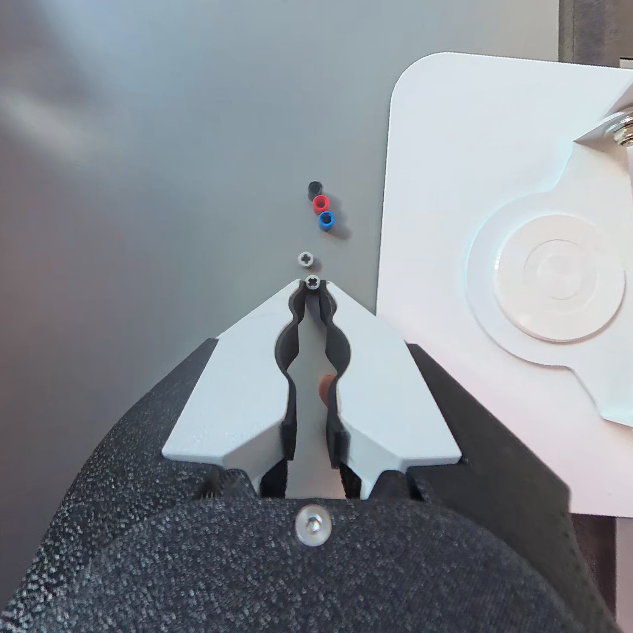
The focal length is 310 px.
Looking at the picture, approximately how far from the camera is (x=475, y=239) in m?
0.151

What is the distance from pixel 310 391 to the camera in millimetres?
154

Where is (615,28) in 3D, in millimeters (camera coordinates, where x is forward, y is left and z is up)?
(162, -161, 155)

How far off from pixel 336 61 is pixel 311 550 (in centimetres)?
20.3

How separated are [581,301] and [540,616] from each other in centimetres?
14.9

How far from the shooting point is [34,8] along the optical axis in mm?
154

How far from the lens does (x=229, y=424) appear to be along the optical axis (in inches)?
2.77

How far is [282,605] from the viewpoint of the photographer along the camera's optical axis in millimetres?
42

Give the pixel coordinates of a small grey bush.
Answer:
[313,282]

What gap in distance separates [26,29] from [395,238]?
8.57 inches

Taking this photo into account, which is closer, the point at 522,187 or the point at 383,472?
the point at 383,472

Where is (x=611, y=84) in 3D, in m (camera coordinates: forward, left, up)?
(0.157, -0.153, 0.121)

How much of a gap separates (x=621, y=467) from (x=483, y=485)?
155mm

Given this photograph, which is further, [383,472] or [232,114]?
[232,114]

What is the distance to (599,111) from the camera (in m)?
0.157

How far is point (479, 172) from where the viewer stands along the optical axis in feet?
0.509

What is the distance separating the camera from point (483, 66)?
157 mm
